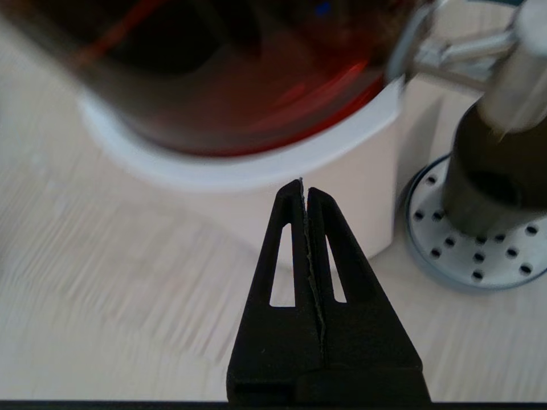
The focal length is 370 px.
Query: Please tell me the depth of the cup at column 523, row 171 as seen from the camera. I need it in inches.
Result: 11.1 inches.
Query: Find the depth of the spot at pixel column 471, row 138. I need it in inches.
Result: 9.7 inches.
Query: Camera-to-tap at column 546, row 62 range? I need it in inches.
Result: 4.7 inches.
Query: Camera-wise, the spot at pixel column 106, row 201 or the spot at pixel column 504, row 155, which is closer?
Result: The spot at pixel column 504, row 155.
